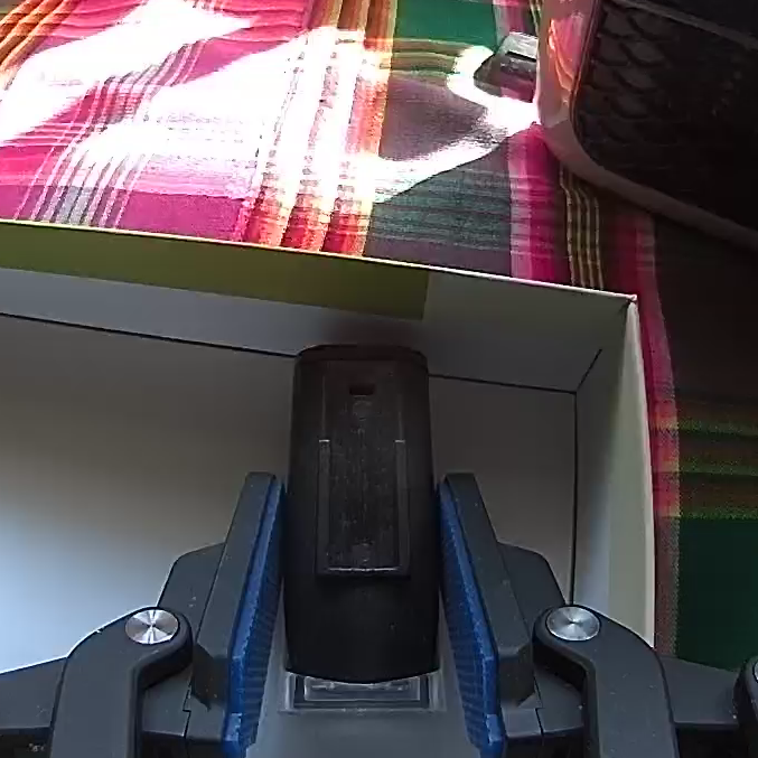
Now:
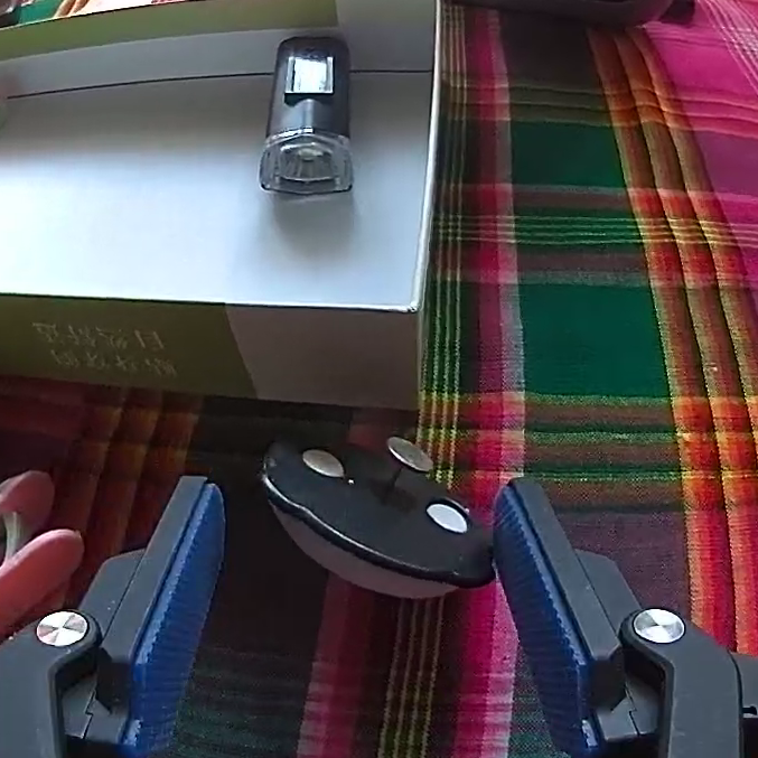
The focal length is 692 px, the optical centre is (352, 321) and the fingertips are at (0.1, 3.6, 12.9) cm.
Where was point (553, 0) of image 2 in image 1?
[742, 233]
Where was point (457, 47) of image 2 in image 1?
[587, 259]
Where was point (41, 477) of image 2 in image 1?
out of view
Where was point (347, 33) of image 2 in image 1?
[436, 333]
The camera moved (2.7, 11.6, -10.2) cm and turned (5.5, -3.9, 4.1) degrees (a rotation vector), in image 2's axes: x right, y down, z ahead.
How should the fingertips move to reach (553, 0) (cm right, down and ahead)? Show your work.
In image 1: (742, 233)
Lens distortion: too large to triangulate
Estimated depth ≈ 25.5 cm
Right of the camera ≈ 8.3 cm
Down from the camera ≈ -13.3 cm
Offset = (right, down, depth) - fingertips = (8.3, -13.3, 25.5) - (0.1, 3.6, 12.9) = (8.2, -16.9, 12.6) cm
Between the fingers? no
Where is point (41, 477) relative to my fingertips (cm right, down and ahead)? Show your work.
In image 1: out of view, so can't triangulate
Estimated depth ≈ 14.1 cm
Right of the camera ≈ -6.9 cm
Down from the camera ≈ 3.5 cm
Offset = (right, down, depth) - fingertips = (-6.9, 3.5, 14.1) - (0.1, 3.6, 12.9) = (-7.0, -0.1, 1.2) cm
Between the fingers? no
